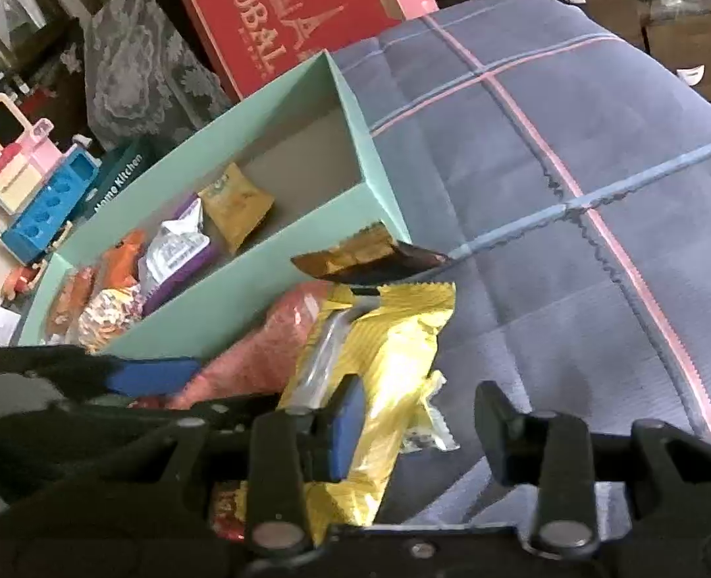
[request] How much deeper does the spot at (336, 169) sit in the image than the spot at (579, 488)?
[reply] Approx. 30.1 centimetres.
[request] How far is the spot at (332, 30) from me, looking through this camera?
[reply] Approx. 60.8 centimetres.
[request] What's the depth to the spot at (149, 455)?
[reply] Approx. 7.9 centimetres.
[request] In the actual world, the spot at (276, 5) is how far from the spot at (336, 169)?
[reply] Approx. 40.4 centimetres.
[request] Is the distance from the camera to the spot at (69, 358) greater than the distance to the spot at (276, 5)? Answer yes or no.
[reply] No.
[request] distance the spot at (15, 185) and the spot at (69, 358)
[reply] Approx. 100.6 centimetres.
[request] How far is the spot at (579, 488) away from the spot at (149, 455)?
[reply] Approx. 7.2 centimetres.
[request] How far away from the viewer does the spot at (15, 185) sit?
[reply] Approx. 92.0 centimetres.
